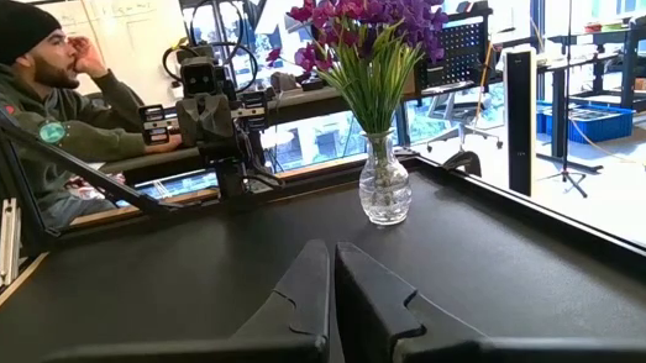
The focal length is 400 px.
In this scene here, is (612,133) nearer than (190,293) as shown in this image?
No

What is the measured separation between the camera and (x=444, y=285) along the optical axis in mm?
433

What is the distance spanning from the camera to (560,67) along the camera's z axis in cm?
282.8

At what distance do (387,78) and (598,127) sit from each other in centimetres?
383.5

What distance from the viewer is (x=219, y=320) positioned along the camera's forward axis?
1.393ft

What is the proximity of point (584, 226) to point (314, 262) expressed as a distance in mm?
495

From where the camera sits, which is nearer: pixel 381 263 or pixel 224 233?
pixel 381 263

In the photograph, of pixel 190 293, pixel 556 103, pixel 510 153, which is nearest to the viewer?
pixel 190 293

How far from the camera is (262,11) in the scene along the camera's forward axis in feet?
10.507

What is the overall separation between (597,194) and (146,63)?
331.7cm

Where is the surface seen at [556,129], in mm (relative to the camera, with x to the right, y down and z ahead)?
(1766, -397, 3144)

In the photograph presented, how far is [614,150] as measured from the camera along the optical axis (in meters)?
3.381

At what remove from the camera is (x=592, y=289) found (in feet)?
1.295

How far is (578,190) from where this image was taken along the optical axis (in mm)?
2739

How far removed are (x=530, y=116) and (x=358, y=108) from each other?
222.7cm

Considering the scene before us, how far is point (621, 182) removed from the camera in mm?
2796

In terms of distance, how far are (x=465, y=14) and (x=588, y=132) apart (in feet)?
6.594

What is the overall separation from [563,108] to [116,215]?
3269 millimetres

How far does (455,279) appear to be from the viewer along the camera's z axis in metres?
0.440

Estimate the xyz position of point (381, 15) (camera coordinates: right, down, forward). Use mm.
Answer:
(68, -197, 485)

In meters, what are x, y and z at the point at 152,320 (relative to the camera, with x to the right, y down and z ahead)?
(-0.193, 0.157, 0.438)

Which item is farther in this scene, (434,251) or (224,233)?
(224,233)

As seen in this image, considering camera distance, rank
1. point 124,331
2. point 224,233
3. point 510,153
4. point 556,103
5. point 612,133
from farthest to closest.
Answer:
point 612,133
point 556,103
point 510,153
point 224,233
point 124,331
